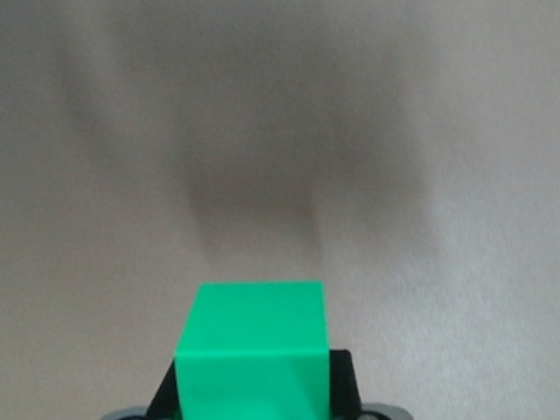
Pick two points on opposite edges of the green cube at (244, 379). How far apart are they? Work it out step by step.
True size: about 3.4 cm
Edge pixels: (177, 381), (329, 377)
Size in the image = sqrt((329 - 177)^2 + (381 - 377)^2) = 152 px
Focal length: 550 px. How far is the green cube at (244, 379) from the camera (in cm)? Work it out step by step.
Distance = focal length * true size / size in the image = 550 * 3.4 / 152 = 12.3 cm
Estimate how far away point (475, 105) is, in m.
0.219
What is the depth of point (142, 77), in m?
0.235
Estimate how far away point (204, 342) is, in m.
0.126
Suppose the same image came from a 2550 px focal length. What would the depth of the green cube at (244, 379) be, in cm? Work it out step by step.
Distance = focal length * true size / size in the image = 2550 * 3.4 / 152 = 57.0 cm
